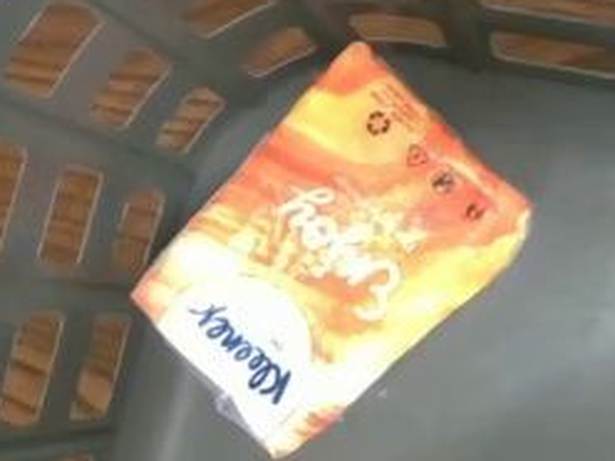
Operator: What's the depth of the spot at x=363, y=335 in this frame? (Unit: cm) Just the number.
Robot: 16.8
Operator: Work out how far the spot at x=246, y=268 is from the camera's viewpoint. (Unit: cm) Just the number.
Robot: 17.3
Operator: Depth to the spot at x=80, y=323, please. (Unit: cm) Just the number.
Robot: 17.8
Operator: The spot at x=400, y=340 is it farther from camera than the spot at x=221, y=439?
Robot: No
